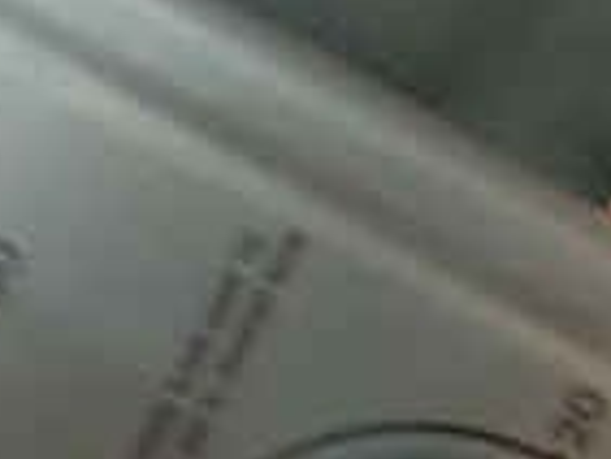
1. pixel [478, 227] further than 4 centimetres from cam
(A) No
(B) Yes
(B)
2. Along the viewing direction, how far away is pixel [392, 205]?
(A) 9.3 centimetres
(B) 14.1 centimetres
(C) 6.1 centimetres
(A)
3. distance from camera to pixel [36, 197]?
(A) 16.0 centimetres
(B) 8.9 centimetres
(B)
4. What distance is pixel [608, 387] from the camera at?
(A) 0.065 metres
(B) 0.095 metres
(B)
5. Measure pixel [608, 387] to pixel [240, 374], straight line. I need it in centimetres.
2.6 centimetres.
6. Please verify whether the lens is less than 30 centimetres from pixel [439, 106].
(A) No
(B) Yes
(A)
